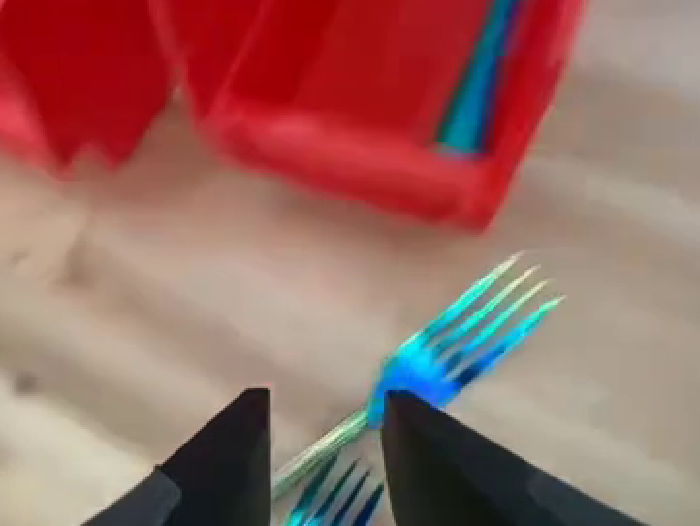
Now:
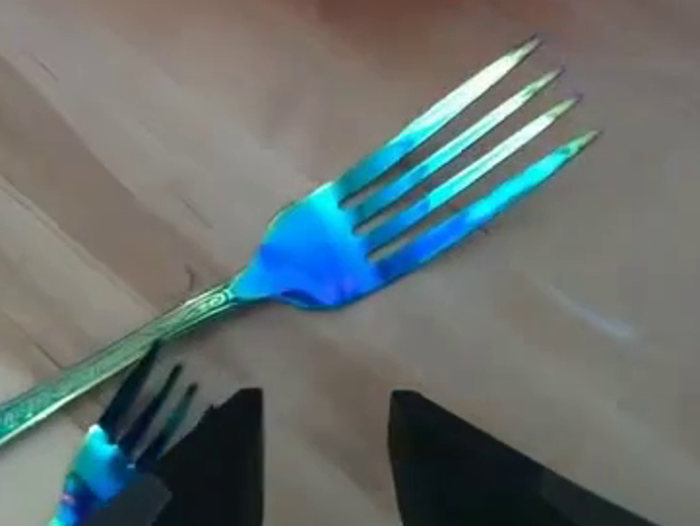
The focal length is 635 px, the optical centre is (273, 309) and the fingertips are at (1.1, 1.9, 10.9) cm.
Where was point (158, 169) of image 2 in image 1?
[296, 348]
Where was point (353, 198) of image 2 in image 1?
[432, 341]
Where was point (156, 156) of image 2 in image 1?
[294, 340]
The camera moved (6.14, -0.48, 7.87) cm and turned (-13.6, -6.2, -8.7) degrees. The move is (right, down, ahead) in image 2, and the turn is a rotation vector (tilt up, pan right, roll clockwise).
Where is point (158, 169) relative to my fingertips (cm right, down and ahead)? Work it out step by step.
In image 1: (296, 348)
Lens distortion: small
Without the rotation = (296, 348) rotated by (13.6, 6.2, 8.7) degrees = (371, 205)
Shift in x = 371 - 158 = 213 px
Pixels from centre = 371 - 273 = 98 px
Depth = (focal length * move right - pixels from centre * move ahead) / shift = (635 * 6.14 - 98 * 7.87) / 213 = (3898.9 - 771.26) / 213 = 3127.64 / 213 = 14.7 cm
Right of the camera = (x - centre x) * depth / focal length = (158 - 273) * 14.7 / 635 = -2.7 cm
Down from the camera = (y - centre y) * depth / focal length = (169 - 309) * 14.7 / 635 = -3.2 cm
Offset = (right, down, depth) - fingertips = (-2.7, -3.2, 14.7) - (1.1, 1.9, 10.9) = (-3.8, -5.1, 3.8) cm
Between the fingers? no
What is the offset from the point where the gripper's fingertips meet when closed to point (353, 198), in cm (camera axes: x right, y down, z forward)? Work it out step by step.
In image 1: (432, 341)
Lens distortion: small
Without the rotation = (432, 341) rotated by (13.6, 6.2, 8.7) degrees = (514, 218)
Shift in x = 514 - 353 = 161 px
Pixels from centre = 514 - 273 = 241 px
Depth = (focal length * move right - pixels from centre * move ahead) / shift = (635 * 6.14 - 241 * 7.87) / 161 = (3898.9 - 1896.67) / 161 = 2002.23 / 161 = 12.4 cm
Right of the camera = (x - centre x) * depth / focal length = (353 - 273) * 12.4 / 635 = 1.6 cm
Down from the camera = (y - centre y) * depth / focal length = (198 - 309) * 12.4 / 635 = -2.2 cm
Offset = (right, down, depth) - fingertips = (1.6, -2.2, 12.4) - (1.1, 1.9, 10.9) = (0.5, -4.1, 1.5) cm
Between the fingers? no
